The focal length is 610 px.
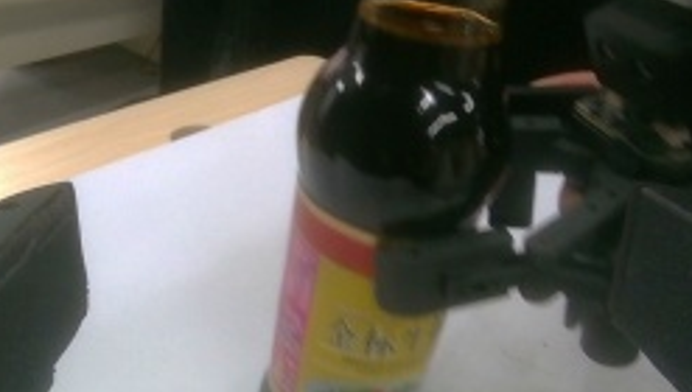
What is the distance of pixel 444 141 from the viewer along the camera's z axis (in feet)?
0.540

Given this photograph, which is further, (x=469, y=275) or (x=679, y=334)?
(x=469, y=275)

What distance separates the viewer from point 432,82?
0.162m

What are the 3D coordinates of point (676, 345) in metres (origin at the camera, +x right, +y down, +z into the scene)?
(0.044, 0.020, 0.087)

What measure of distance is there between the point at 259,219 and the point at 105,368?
5.75 inches

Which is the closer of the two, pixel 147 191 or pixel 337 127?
pixel 337 127

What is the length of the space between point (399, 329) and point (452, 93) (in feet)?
0.257

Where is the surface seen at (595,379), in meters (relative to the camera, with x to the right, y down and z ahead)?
(0.127, 0.094, 0.331)

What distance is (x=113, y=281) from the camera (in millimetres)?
327

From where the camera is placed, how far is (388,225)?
175mm

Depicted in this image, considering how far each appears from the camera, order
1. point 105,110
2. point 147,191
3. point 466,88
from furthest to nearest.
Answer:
1. point 105,110
2. point 147,191
3. point 466,88

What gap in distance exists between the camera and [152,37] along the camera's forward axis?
2.107 m

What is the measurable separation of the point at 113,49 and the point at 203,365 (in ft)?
7.101

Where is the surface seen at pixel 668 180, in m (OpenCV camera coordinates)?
(0.098, -0.005, 0.196)

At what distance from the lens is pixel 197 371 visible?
289 millimetres

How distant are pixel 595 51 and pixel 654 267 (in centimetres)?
14.0

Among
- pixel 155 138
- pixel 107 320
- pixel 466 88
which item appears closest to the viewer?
pixel 466 88

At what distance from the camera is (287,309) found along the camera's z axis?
0.702ft

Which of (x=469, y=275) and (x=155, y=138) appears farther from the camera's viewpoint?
(x=155, y=138)

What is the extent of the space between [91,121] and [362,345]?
0.393m

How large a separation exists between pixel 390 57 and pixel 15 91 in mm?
1978

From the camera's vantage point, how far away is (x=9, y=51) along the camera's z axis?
144.1 centimetres

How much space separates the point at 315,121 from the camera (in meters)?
0.174
